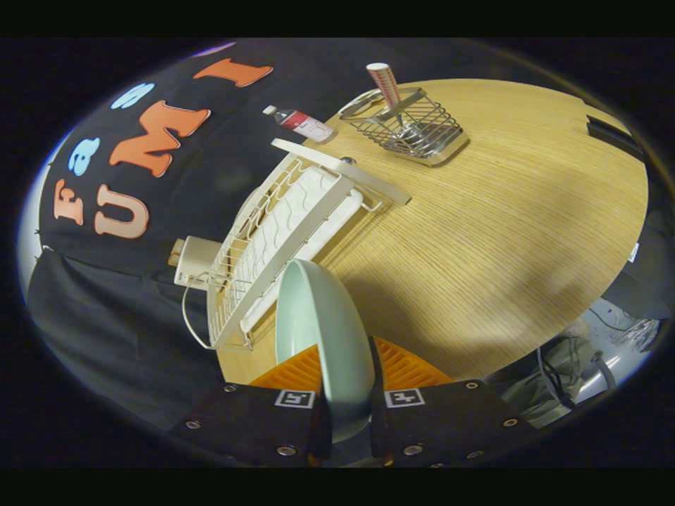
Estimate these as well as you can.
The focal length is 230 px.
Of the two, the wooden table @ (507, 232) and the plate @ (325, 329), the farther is the wooden table.
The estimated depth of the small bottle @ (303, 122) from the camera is 417 mm.
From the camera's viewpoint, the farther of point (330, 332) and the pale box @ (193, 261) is the pale box @ (193, 261).
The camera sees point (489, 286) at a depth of 144 mm.
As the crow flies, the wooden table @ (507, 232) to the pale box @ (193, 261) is 660 mm.
